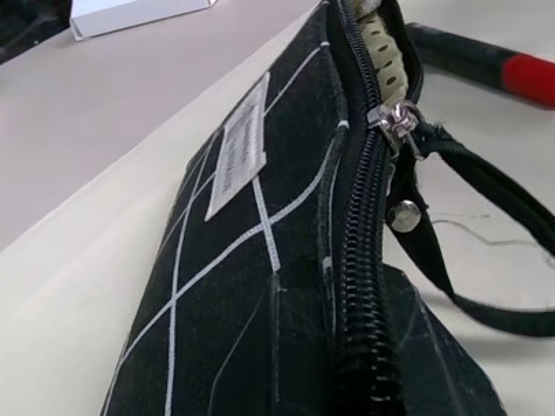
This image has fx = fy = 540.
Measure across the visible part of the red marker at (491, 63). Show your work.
Physical size ≈ 2.0 cm
Endpoints: (484, 84), (497, 46)
Apparent size = √((497 − 484)² + (84 − 46)²) = 40 px
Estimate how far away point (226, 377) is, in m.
0.072
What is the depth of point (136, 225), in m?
0.267
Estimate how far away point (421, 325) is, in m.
0.073
